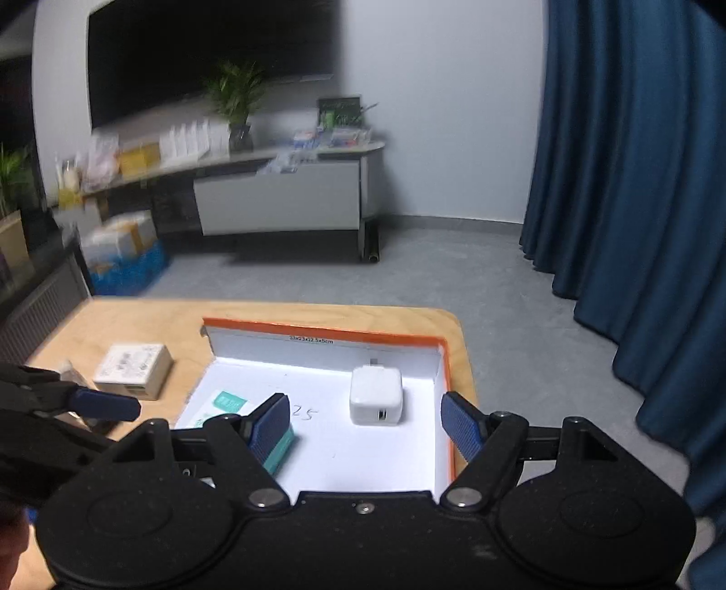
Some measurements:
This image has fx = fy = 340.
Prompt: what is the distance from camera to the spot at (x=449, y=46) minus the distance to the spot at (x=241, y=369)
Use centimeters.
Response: 74.1

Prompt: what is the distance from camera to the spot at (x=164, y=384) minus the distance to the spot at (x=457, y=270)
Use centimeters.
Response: -98.3

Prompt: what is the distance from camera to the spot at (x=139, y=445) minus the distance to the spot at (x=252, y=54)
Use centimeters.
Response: -97.7

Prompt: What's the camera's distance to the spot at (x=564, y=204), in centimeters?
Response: 108.6

